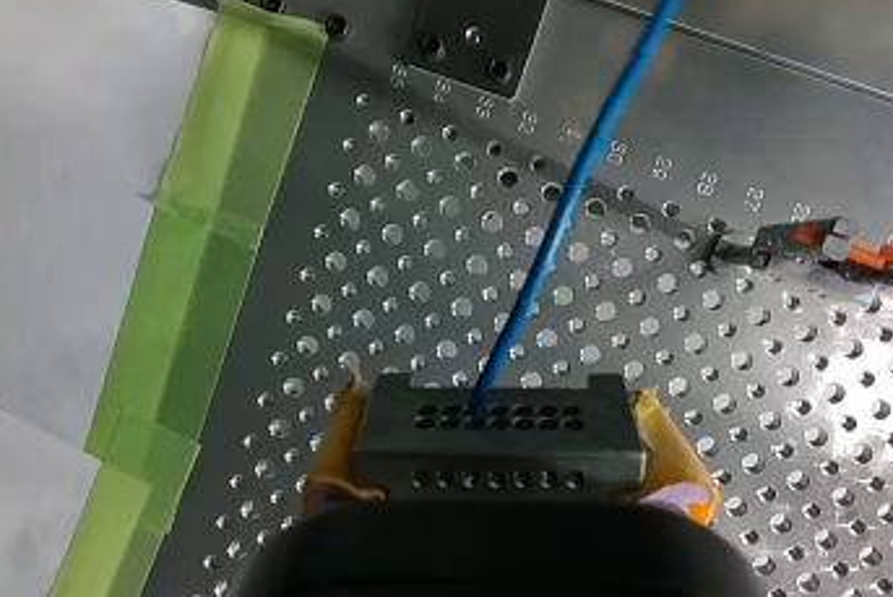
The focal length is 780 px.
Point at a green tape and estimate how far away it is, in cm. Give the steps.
Location: (264, 53)
Endpoints: (131, 292), (233, 323)
Span in pixels = √((233 − 131)² + (323 − 292)²) = 107 px
Actual span ≈ 4.9 cm
Depth = focal length × actual span / span in pixels = 780 × 4.9 / 107 = 35.7 cm
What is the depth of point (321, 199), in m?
0.345
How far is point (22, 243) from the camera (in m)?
0.362
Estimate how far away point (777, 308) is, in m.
0.332
